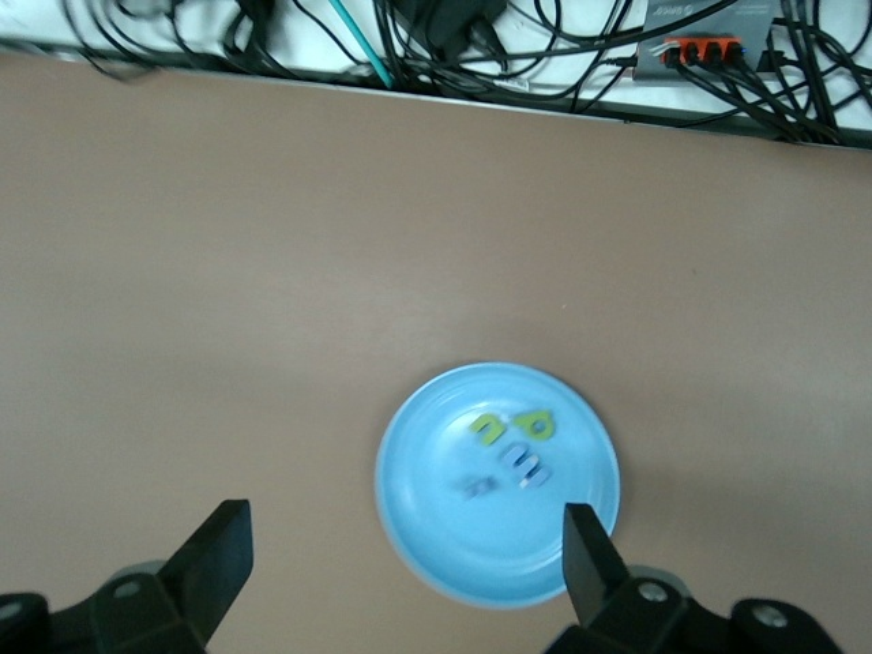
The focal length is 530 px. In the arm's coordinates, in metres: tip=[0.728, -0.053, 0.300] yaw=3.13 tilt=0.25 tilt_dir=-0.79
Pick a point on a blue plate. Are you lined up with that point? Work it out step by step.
Blue plate: at (495, 443)
Going straight down, the gripper lands at: (491, 434)
Error right in the image ~ 0.002 m
Error up in the image ~ -0.008 m
Image right, in the arm's axes = (cos(yaw), sin(yaw)) = (cos(3.13), sin(3.13)) = (-1.000, 0.012)
Image up, in the arm's axes = (-sin(yaw), cos(yaw)) = (-0.012, -1.000)
Move = error right * image right + error up * image up = 0.002 * (-1.000, 0.012) + (-0.008) * (-0.012, -1.000) = (-0.002, 0.008) m
New position = tip + move = (0.728, -0.053) + (-0.002, 0.008) = (0.726, -0.045) m
Distance to move = sqrt((-0.002)**2 + 0.008**2) = 0.008 m
Lined up (within 0.02 m)? 0.008 < 0.02, so yes
